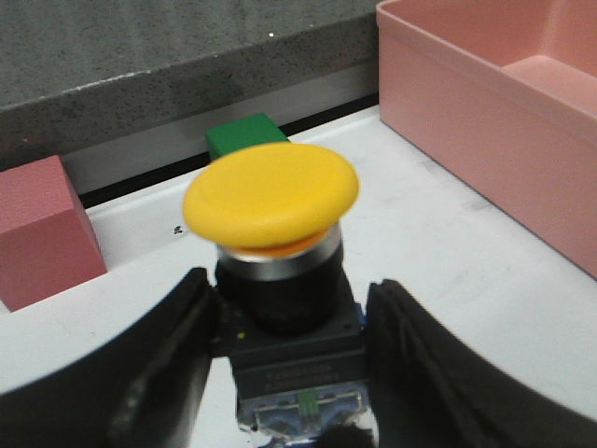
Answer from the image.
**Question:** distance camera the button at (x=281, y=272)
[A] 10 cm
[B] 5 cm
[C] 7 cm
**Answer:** [A]

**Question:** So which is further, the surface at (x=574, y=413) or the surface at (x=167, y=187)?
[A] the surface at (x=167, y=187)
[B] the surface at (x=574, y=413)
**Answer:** [A]

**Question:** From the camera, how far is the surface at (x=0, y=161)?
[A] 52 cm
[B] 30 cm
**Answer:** [B]

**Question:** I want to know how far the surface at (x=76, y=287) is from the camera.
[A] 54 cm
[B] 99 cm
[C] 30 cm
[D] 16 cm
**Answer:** [C]

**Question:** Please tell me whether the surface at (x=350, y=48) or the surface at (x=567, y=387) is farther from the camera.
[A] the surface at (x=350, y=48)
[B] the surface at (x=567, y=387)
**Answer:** [A]

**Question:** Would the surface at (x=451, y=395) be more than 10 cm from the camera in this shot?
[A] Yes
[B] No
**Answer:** [B]

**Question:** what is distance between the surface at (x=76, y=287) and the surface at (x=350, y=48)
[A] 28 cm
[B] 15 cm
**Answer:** [A]

